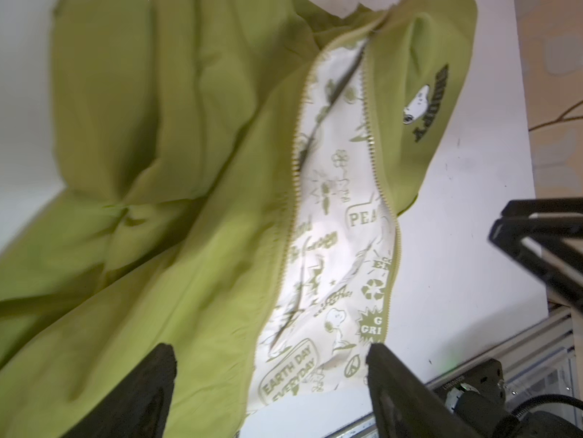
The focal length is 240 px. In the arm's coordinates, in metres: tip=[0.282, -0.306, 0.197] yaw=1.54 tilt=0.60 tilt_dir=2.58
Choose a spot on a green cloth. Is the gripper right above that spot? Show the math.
Green cloth: pixel (67, 303)
Where the gripper would land: (214, 275)
Gap right in the image: about -0.125 m
Gap up in the image: about -0.012 m
Image right, in the arm's axes = (cos(yaw), sin(yaw)) = (cos(1.54), sin(1.54)) = (0.031, 1.000)
Image up, in the arm's axes = (-sin(yaw), cos(yaw)) = (-1.000, 0.031)
Move = gap right * image right + gap up * image up = -0.125 * (0.031, 1.000) + (-0.012) * (-1.000, 0.031) = (0.008, -0.125) m
New position = tip + move = (0.282, -0.306) + (0.008, -0.125) = (0.290, -0.431) m
Length of the move = sqrt(0.008^2 + (-0.125)^2) = 0.125 m
Lined up (within 0.02 m)? 0.125 >= 0.02, so no
